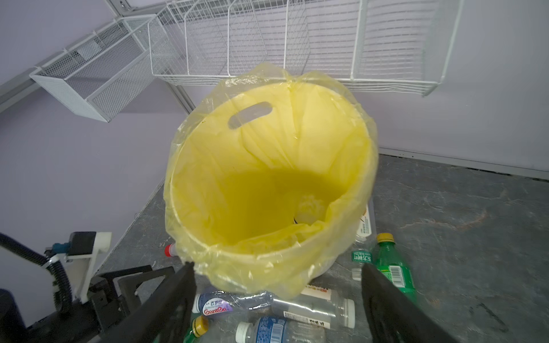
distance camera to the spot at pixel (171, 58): 53 cm
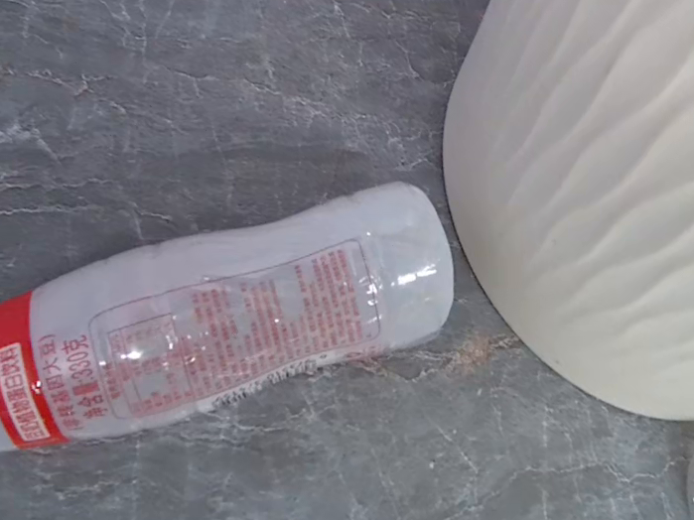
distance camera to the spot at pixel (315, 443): 27 cm
